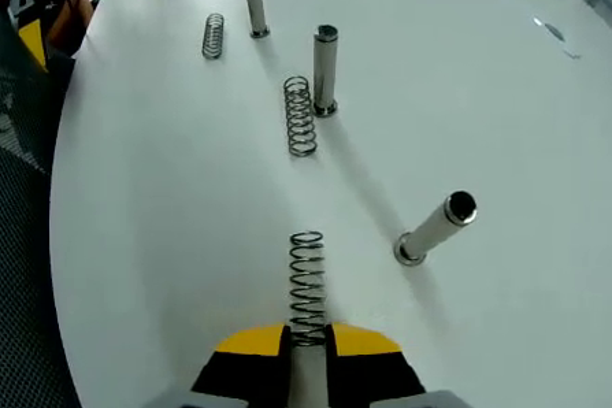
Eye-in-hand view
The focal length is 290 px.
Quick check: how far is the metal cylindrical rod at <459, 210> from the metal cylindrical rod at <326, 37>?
Around 0.093 m, point to point.
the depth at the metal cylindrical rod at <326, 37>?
Estimated at 0.120 m.
